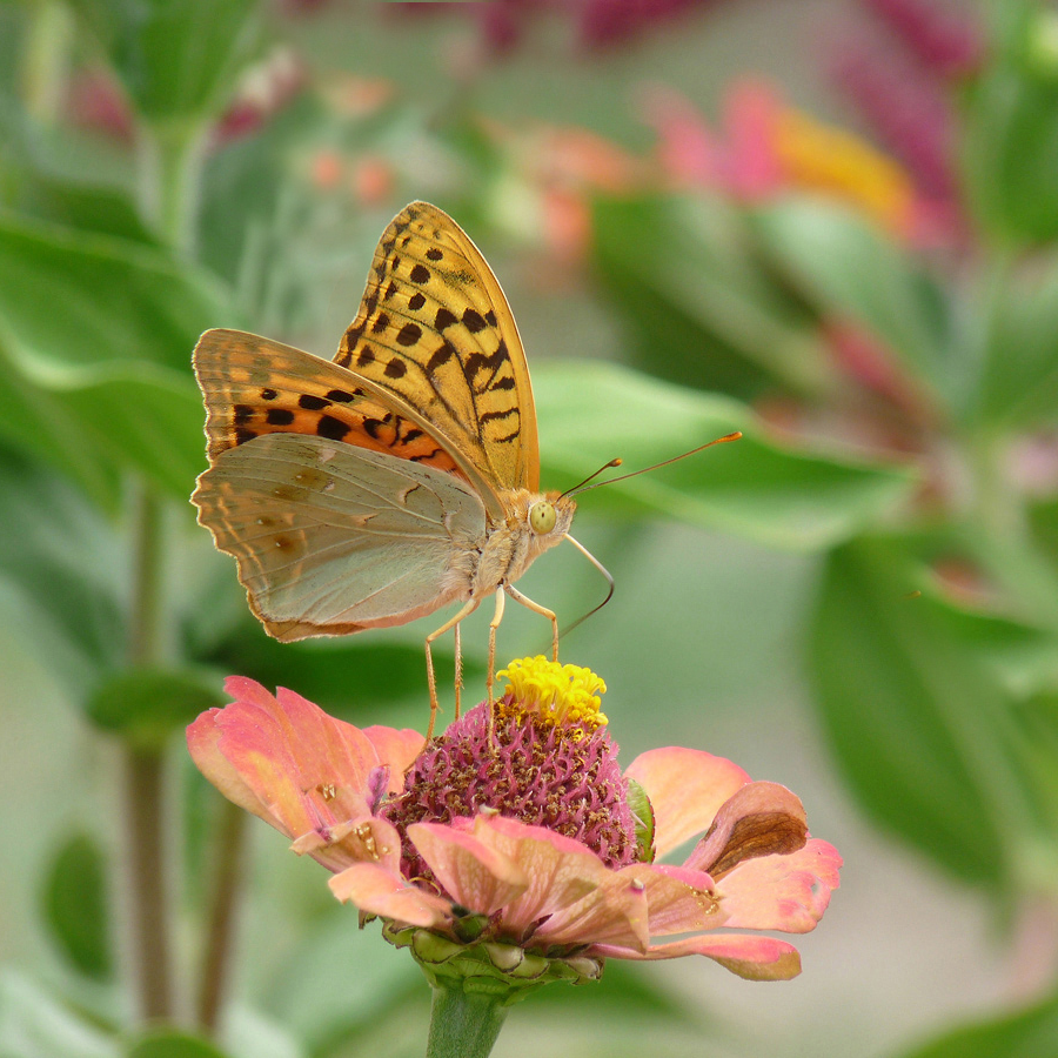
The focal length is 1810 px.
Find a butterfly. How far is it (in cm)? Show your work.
Pixel: (381, 456)
Endpoints: (334, 634), (444, 214)
Span in the image = sqrt((444 - 334)^2 + (634 - 214)^2) = 434 px
True span: about 3.9 cm
Depth = focal length * true span / span in the image = 1810 * 3.9 / 434 = 16.3 cm
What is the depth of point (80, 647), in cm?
22.4
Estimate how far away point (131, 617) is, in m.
0.22
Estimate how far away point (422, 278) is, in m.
0.16
